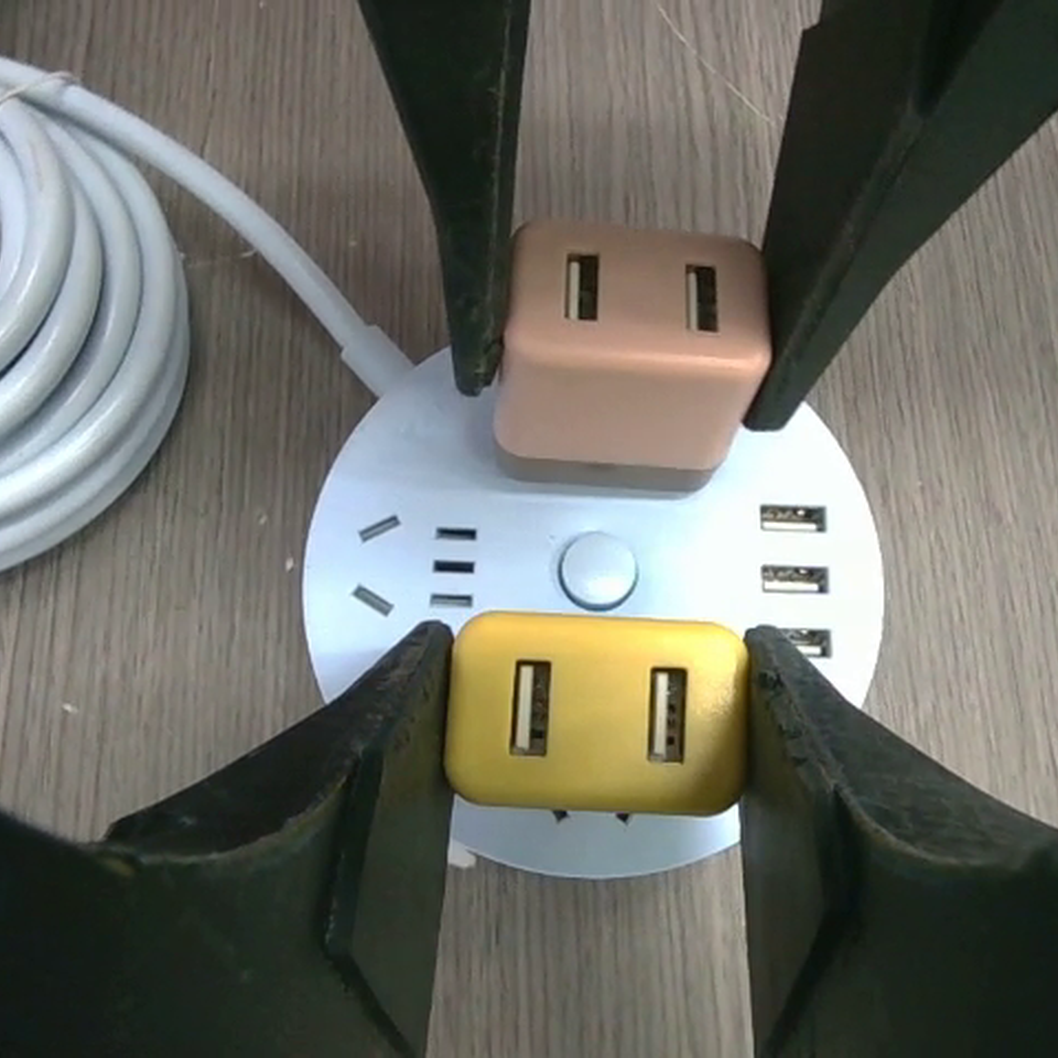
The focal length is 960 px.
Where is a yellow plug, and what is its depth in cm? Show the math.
Location: (596, 726)
Opposite edges: (592, 809), (602, 617)
Size in the image = √((602 - 592)² + (809 - 617)²) = 192 px
True size ≈ 2.5 cm
Depth = focal length × true size / size in the image = 960 × 2.5 / 192 = 12.5 cm
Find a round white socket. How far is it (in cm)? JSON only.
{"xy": [446, 541], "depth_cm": 17.3}
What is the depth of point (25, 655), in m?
0.19
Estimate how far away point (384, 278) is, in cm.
22.3
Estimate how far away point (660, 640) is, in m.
0.13
